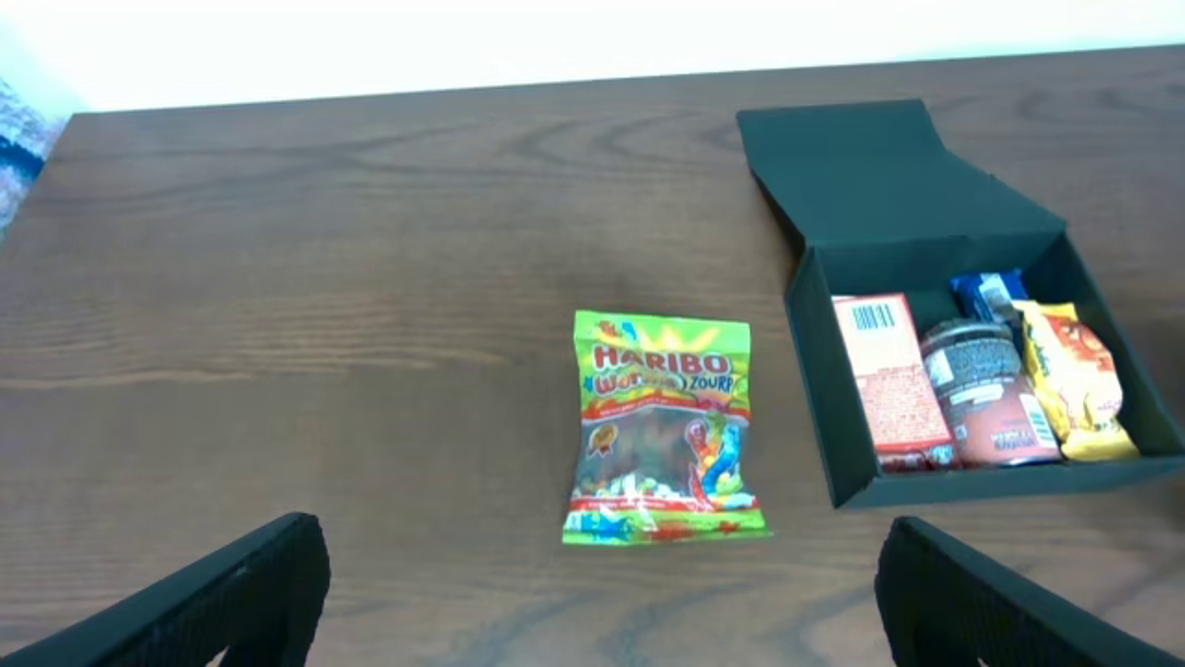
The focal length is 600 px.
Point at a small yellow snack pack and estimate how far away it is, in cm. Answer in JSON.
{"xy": [1067, 358], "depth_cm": 40.0}
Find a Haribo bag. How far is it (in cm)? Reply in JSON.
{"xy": [660, 491], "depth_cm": 41.3}
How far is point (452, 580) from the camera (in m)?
0.42
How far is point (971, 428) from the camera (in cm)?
39.8
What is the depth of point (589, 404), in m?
0.47
